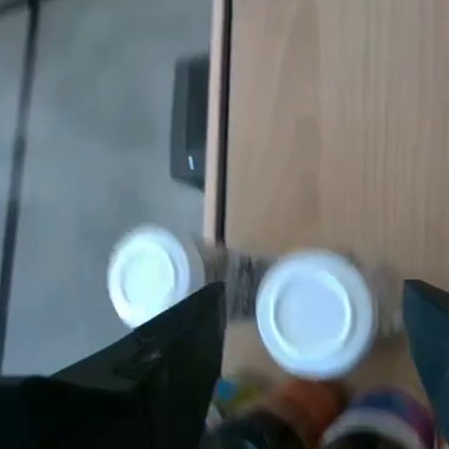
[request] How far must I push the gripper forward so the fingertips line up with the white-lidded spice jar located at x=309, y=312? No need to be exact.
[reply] 0.03 metres.
